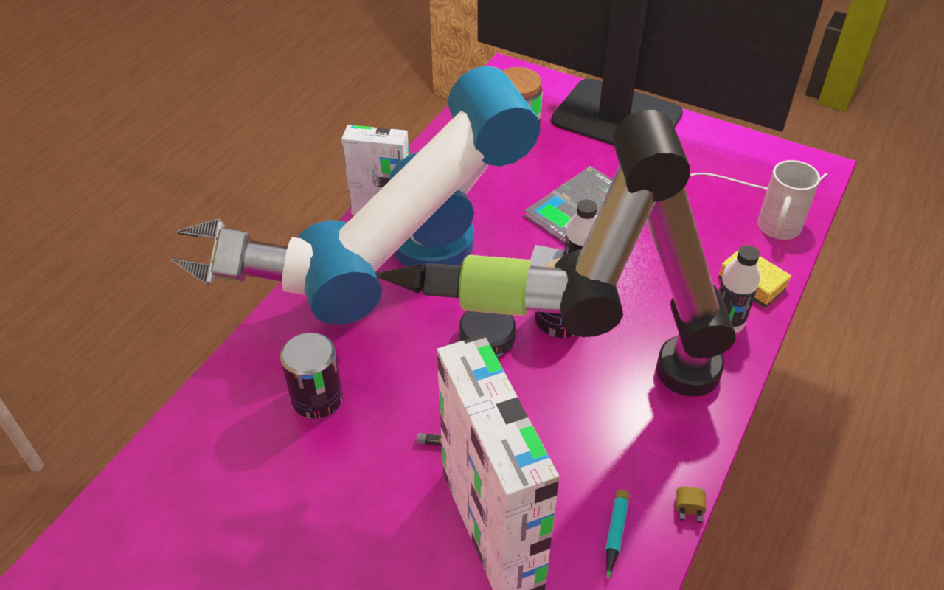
| range to the battery at (429, 439) (meters) | 1.25 |
| the bottle at (740, 285) or pixel (639, 28) farther away | pixel (639, 28) |
| deeper of the box at (371, 160) and the plug at (690, 502) | box |
| real distance pixel (808, 190) to pixel (776, 293) (meters) | 0.18 |
| distance from camera to pixel (312, 390) (meters) | 1.24 |
| depth reading for pixel (776, 293) (meters) | 1.43 |
| range to pixel (808, 190) (meters) | 1.45 |
